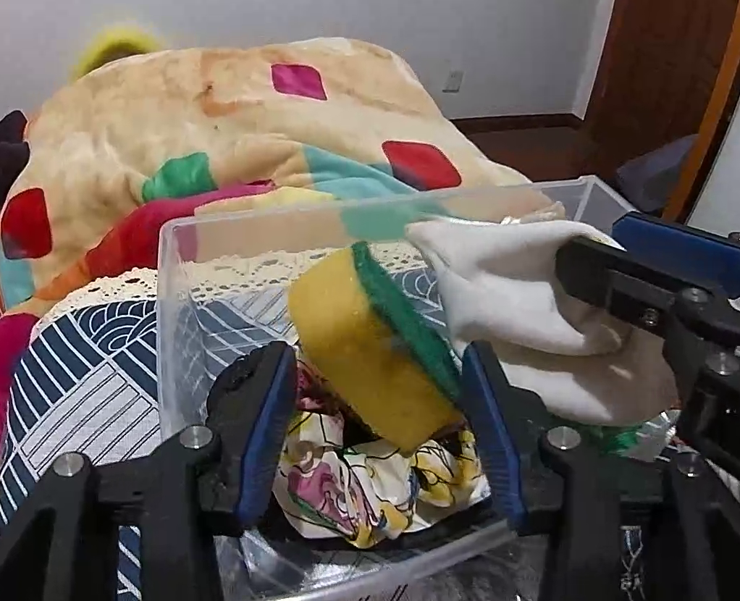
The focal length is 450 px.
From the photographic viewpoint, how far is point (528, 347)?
0.13 m

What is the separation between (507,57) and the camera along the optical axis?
1683 millimetres

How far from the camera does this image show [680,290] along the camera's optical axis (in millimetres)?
93

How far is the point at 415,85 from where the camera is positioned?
0.73 m

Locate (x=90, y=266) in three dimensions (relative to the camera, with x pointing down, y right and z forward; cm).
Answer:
(-2.6, -28.2, 38.5)

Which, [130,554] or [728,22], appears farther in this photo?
[728,22]

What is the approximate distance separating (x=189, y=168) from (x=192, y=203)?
0.13m

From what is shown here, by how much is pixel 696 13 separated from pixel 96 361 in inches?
85.22

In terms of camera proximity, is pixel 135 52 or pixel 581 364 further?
pixel 135 52

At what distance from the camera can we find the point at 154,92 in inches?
21.46

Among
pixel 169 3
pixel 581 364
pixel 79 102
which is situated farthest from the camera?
pixel 169 3

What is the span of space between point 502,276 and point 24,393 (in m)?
0.25

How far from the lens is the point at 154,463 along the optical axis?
75mm

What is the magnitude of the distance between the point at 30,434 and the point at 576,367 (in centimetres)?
24.3

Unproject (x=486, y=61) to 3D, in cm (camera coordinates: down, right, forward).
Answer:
(-100.8, 50.2, 166.1)

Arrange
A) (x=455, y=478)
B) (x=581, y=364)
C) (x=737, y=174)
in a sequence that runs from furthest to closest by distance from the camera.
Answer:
(x=737, y=174), (x=455, y=478), (x=581, y=364)

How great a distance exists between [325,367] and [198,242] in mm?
108

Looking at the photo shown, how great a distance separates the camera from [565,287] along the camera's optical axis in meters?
0.12

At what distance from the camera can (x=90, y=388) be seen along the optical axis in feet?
0.64

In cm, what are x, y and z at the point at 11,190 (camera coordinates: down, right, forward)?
(-12.2, -46.9, 42.8)

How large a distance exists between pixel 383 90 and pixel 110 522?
2.412 ft

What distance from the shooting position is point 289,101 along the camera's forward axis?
1.859 feet

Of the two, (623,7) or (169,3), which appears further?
(623,7)
